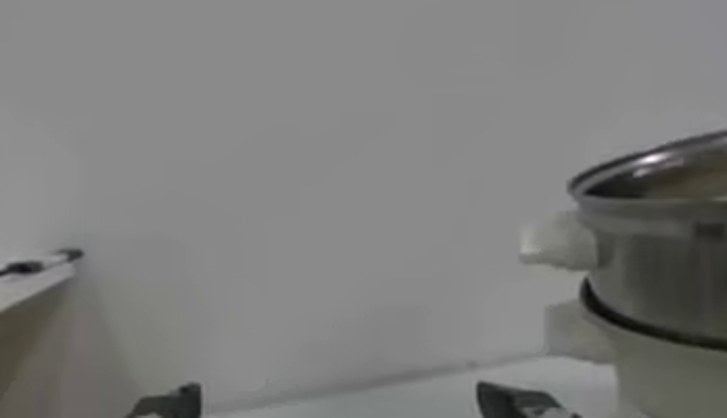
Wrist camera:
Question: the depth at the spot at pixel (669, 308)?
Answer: 0.357 m

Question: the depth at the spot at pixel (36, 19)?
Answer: 0.739 m

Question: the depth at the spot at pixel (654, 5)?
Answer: 0.714 m

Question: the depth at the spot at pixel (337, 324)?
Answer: 0.773 m

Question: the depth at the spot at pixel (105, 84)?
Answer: 0.746 m

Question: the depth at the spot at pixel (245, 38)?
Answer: 0.734 m

